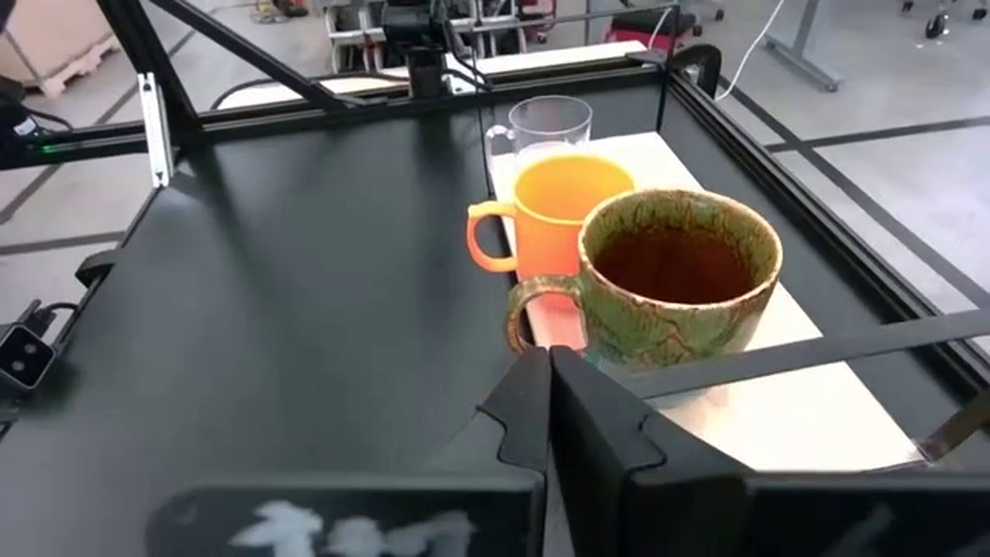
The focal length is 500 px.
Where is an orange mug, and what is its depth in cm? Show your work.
Location: (565, 183)
Edges: (501, 271), (581, 155)
Apparent span = √((581 − 501)² + (271 − 155)²) = 141 px
Actual span ≈ 10.5 cm
Depth = focal length × actual span ÷ apparent span = 500 × 10.5 ÷ 141 = 37.2 cm
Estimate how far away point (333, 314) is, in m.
0.454
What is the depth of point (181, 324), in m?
0.462
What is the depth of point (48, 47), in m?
3.178
